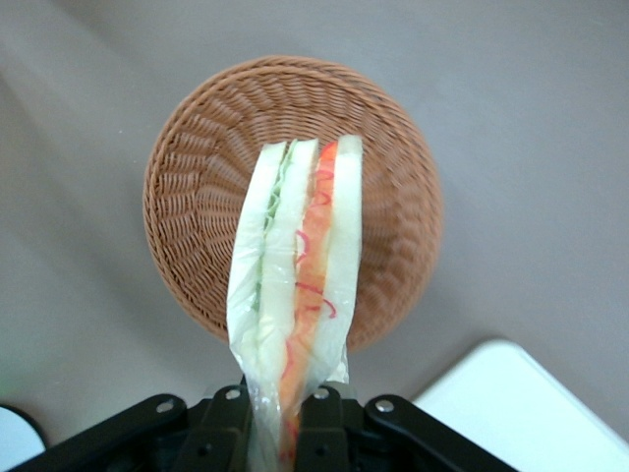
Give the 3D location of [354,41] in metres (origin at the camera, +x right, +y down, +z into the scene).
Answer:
(0.036, -0.196, 0.373)

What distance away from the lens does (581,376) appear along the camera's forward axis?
399 mm

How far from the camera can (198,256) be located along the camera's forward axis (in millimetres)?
423

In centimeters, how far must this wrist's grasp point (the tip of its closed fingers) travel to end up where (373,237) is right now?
24.7

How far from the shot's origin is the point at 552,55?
347 millimetres

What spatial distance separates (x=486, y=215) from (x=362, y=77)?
186mm

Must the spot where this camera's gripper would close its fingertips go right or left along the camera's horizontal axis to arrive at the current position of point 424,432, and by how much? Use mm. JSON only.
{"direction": "right", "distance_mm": 40}

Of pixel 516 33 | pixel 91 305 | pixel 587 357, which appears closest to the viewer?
pixel 516 33

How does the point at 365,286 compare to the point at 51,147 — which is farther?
the point at 51,147

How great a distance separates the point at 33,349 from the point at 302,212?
0.547 metres

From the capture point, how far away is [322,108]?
0.375m

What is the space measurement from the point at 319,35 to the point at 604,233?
34.1 cm

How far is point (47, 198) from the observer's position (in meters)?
0.465

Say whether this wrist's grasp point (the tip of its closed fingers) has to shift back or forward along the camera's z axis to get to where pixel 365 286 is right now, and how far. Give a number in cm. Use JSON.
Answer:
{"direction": "forward", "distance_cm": 23.6}

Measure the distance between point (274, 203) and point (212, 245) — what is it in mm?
281

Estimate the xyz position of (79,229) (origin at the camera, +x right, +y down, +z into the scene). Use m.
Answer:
(-0.293, -0.014, 0.467)

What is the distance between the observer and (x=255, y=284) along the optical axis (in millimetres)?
139

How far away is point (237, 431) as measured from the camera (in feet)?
0.313

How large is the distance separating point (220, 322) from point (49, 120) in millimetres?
313

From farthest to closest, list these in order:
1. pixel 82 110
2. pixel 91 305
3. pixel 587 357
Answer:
pixel 91 305 > pixel 82 110 > pixel 587 357

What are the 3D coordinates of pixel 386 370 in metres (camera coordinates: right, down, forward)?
(0.079, 0.147, 0.435)

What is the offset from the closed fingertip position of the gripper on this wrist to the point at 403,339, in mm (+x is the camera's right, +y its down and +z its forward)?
(108, 57, 261)

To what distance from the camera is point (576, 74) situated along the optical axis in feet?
1.138

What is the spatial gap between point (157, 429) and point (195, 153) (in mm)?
339

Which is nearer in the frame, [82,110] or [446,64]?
[446,64]

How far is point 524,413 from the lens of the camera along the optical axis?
41.5 cm

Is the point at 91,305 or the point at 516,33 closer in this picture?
the point at 516,33
